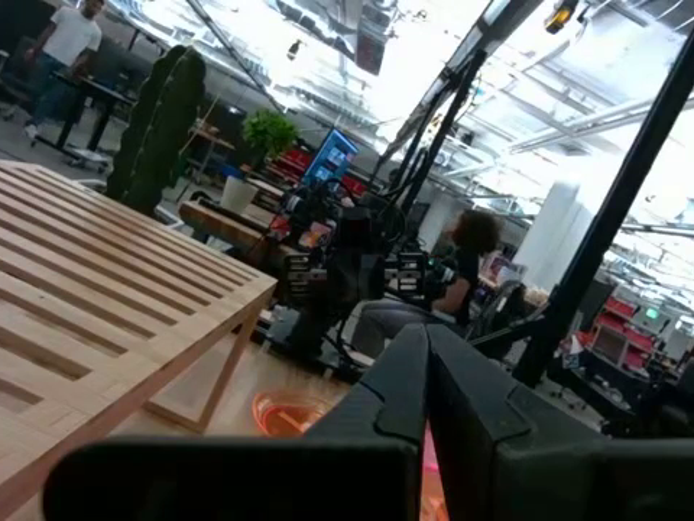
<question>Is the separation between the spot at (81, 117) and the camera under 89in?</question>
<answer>No</answer>
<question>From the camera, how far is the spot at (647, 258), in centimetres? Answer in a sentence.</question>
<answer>In this image, the depth of the spot at (647, 258) is roughly 463cm.</answer>
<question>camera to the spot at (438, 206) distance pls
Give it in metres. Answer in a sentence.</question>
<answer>The distance from the camera to the spot at (438, 206) is 5.01m.</answer>
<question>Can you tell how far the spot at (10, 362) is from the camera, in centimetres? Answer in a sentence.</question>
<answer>The spot at (10, 362) is at a depth of 18cm.</answer>
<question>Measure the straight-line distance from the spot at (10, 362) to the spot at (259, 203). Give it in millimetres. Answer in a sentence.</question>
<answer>The spot at (10, 362) and the spot at (259, 203) sit about 2157mm from each other.</answer>
